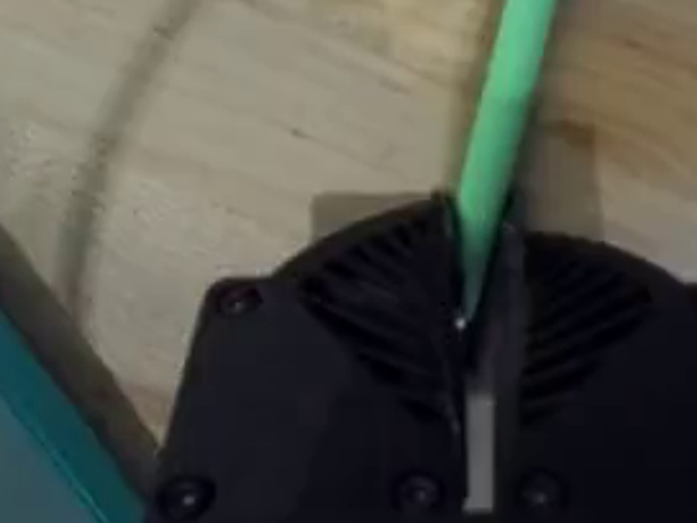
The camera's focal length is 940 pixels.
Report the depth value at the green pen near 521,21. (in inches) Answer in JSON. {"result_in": 7.5}
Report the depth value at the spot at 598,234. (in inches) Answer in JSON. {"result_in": 8.0}
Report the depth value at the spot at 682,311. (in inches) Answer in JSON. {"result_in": 5.6}
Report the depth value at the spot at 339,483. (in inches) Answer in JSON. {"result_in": 4.7}
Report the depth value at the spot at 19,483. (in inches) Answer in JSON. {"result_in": 7.1}
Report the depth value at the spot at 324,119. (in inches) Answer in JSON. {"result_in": 8.0}
